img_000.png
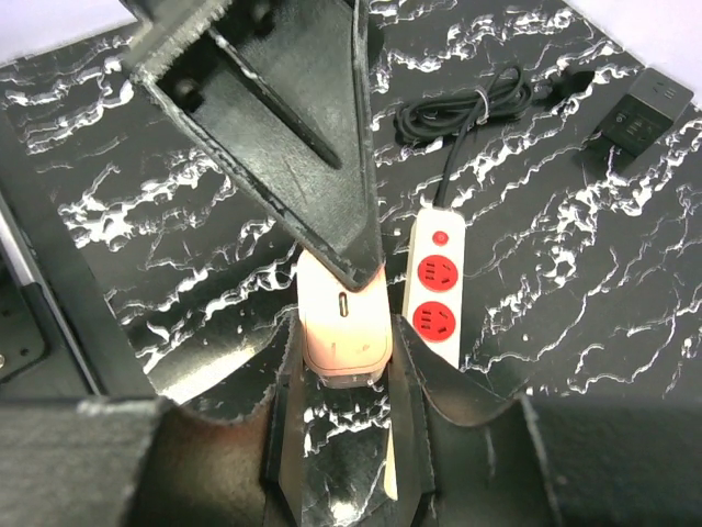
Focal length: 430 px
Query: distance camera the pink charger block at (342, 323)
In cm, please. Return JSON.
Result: {"result_cm": 13.0}
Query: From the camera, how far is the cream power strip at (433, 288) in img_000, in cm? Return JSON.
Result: {"result_cm": 37.2}
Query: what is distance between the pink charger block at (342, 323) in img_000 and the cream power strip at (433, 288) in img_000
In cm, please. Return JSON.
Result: {"result_cm": 25.3}
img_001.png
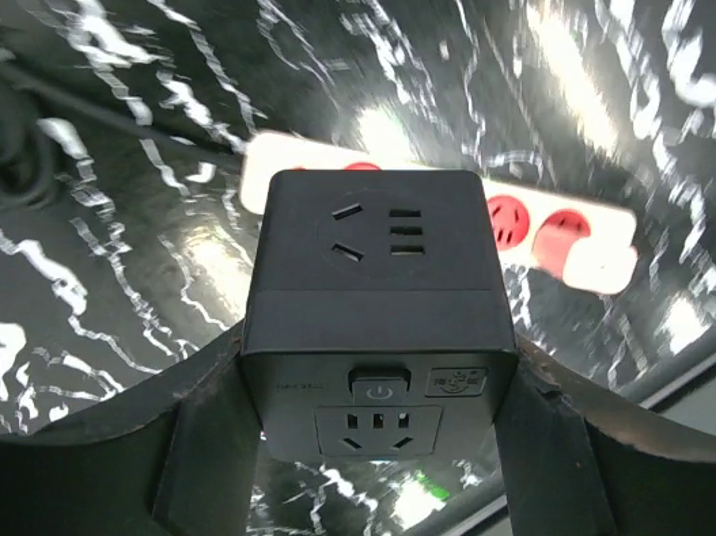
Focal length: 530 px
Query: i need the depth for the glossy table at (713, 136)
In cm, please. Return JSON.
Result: {"result_cm": 35.9}
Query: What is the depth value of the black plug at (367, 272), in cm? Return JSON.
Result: {"result_cm": 11.9}
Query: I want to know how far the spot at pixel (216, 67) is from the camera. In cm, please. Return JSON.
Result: {"result_cm": 30.6}
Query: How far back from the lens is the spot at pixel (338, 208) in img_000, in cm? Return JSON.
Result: {"result_cm": 12.3}
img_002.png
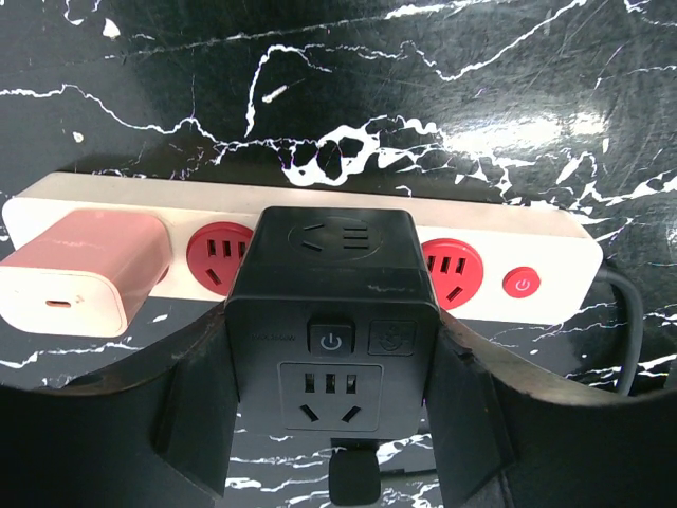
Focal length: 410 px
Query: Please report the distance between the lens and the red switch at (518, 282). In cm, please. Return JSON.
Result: {"result_cm": 17.5}
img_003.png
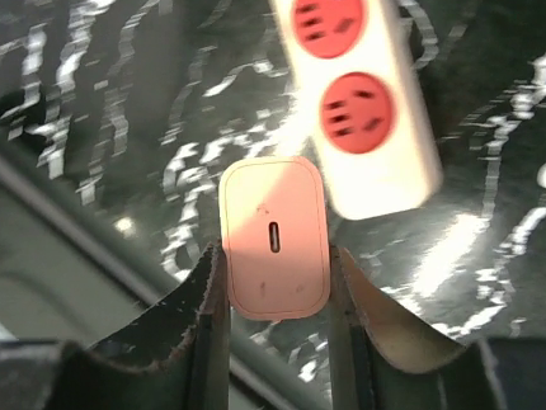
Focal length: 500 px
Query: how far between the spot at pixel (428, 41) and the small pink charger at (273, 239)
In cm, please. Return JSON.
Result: {"result_cm": 14.9}
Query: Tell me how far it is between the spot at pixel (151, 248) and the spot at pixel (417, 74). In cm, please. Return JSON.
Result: {"result_cm": 20.4}
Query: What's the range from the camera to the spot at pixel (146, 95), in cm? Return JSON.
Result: {"result_cm": 31.1}
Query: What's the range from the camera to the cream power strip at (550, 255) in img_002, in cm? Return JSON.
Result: {"result_cm": 17.0}
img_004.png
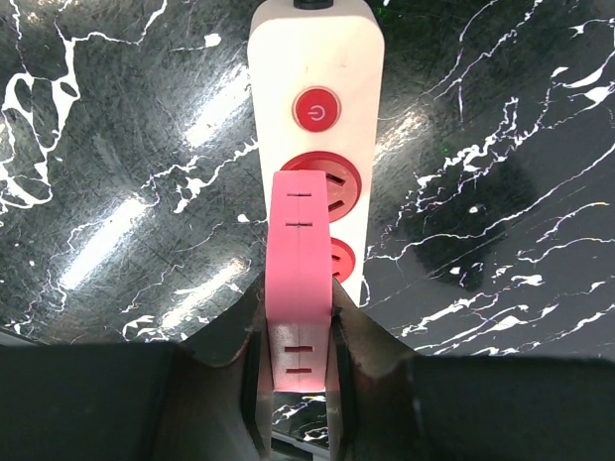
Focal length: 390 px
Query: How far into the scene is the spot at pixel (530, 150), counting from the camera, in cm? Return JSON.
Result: {"result_cm": 18.8}
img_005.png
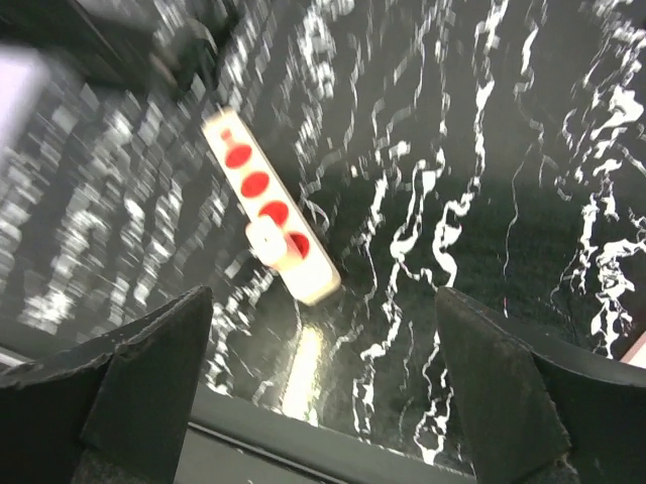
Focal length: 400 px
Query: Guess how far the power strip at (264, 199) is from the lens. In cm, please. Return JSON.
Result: {"result_cm": 41.5}
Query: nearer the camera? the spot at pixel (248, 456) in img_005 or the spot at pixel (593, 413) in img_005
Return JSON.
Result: {"result": "spot at pixel (593, 413) in img_005"}
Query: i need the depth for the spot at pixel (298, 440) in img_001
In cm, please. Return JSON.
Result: {"result_cm": 13.7}
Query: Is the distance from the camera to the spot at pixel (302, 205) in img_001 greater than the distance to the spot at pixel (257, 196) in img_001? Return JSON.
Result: {"result": false}
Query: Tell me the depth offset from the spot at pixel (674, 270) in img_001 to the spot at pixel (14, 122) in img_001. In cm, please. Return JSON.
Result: {"result_cm": -9.1}
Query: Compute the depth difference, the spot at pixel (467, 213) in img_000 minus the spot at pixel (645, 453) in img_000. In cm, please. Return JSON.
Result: {"result_cm": 41.4}
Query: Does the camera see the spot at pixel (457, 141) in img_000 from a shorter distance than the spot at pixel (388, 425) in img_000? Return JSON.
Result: {"result": false}
